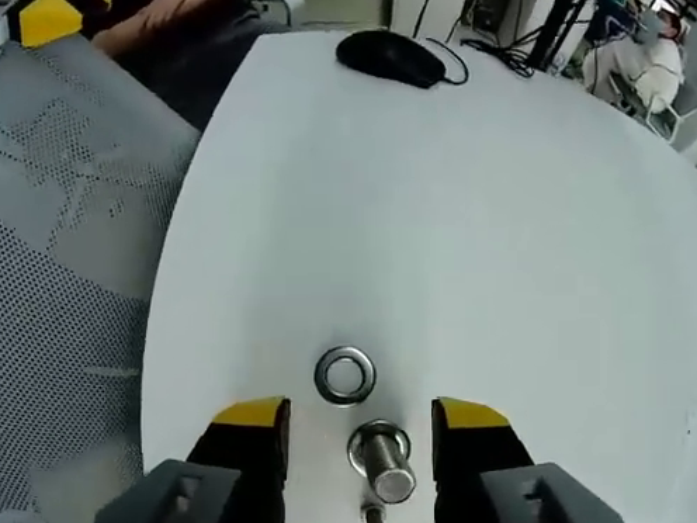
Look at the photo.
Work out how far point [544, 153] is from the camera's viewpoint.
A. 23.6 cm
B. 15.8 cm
A
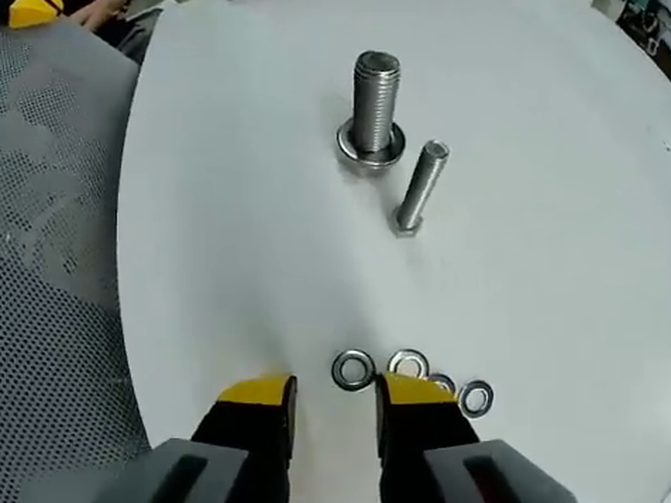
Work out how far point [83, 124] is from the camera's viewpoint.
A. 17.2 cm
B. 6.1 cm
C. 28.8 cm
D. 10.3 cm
A
